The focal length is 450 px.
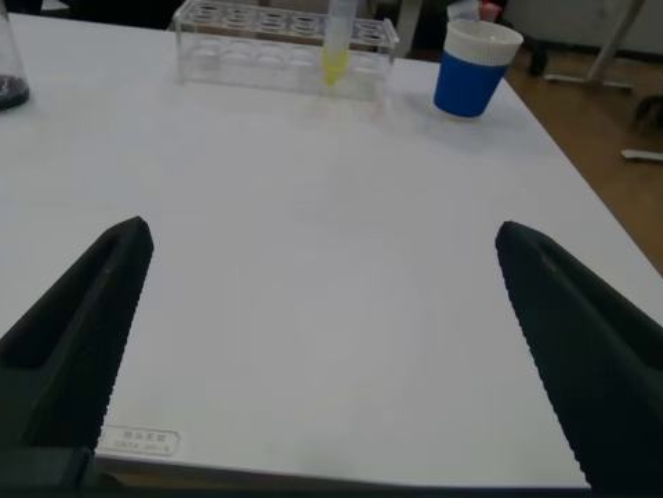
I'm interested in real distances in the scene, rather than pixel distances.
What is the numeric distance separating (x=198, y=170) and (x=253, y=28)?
0.213 metres

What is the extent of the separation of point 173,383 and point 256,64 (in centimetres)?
38.8

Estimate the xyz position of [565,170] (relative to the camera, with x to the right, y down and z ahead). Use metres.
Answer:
(0.233, -0.078, 0.471)

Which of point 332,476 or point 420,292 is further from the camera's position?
point 420,292

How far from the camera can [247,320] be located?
0.275 metres

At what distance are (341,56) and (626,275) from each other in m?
0.342

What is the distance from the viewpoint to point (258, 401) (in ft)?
0.776

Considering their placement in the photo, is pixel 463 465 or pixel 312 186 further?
pixel 312 186

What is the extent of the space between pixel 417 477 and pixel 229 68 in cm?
45.6

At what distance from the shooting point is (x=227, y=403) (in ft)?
0.763

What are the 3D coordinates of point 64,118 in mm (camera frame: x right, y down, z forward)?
(-259, -127, 411)

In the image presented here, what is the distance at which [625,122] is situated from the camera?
99.04 inches

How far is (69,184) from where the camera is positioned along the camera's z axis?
0.342 m

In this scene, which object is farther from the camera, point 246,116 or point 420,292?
point 246,116

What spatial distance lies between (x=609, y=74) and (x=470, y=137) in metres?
3.255

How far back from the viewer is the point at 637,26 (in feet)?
10.941

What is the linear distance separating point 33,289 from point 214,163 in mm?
183

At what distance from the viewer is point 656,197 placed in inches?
78.03

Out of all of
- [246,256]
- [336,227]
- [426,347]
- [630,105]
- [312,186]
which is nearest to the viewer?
[426,347]

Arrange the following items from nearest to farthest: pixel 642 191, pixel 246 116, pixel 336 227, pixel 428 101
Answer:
1. pixel 336 227
2. pixel 246 116
3. pixel 428 101
4. pixel 642 191

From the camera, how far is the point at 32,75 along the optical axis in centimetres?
46.8

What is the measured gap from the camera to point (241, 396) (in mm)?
237

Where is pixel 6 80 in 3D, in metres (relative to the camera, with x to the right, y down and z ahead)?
(-0.305, -0.158, 0.391)
